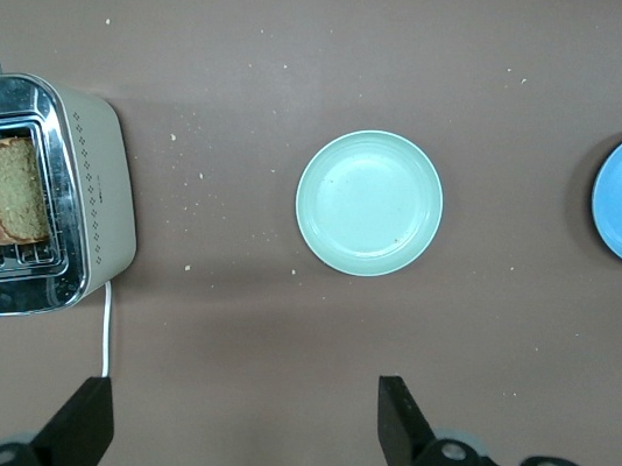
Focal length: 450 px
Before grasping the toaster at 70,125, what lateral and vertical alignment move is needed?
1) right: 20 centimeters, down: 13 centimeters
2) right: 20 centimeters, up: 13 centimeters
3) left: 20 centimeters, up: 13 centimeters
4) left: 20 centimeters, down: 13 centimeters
3)
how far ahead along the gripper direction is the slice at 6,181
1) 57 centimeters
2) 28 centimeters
2)
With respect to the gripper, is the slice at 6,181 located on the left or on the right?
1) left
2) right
1)
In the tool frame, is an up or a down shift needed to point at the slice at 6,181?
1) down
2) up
2)
